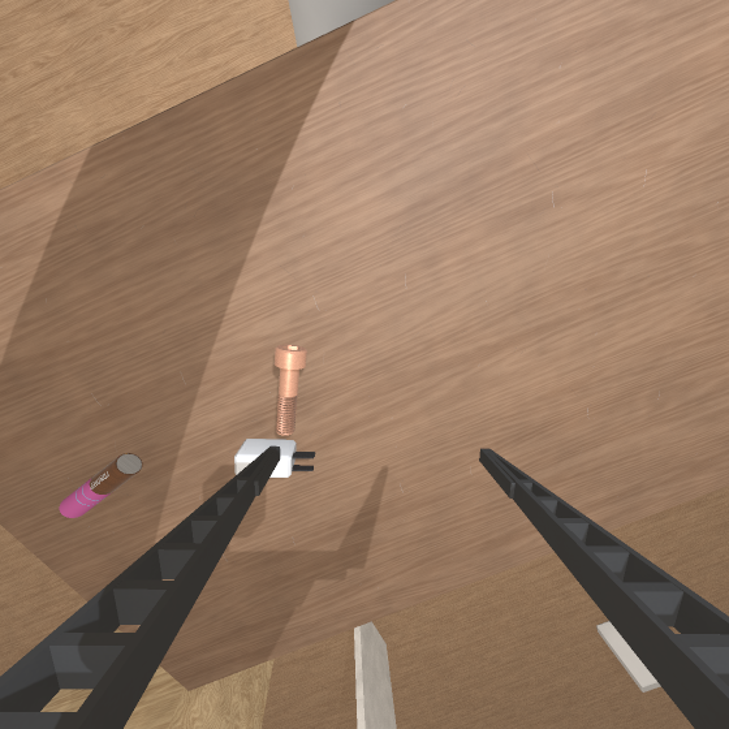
**Question:** Identify the one closer to the camera: the point at (723, 491) or the bolt at (288, 384).
**Answer:** bolt at (288, 384)

**Question:** Assess if the charger at (287, 453) is at a larger distance from the camera than the point at (516, 548).
**Answer:** Nope

**Question:** What's the distance from my viewpoint to the battery at (100, 486) in cm? Just the number.
**Answer:** 22.0

**Question:** How far are the point at (501, 67) and the point at (352, 74) from each other in cm? Just the number.
**Answer:** 10.3

**Question:** depth from camera for the point at (165, 328)
I need it in cm. Just the number.
**Answer:** 20.9

**Question:** Depth of the point at (42, 244) from the viewer in cm? Just the number.
**Answer:** 18.6

